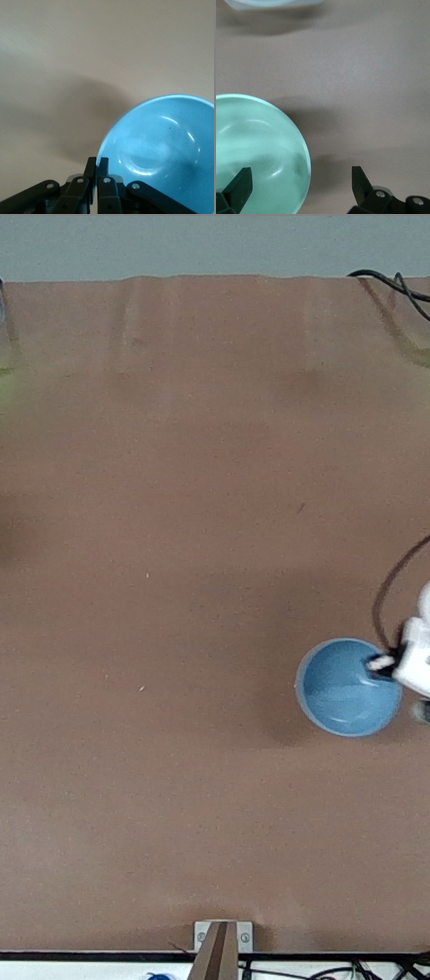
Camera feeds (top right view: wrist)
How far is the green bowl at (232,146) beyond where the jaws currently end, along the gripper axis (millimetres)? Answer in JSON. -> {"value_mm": 38}
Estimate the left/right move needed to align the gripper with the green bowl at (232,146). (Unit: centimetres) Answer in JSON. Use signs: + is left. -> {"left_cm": 8.3}
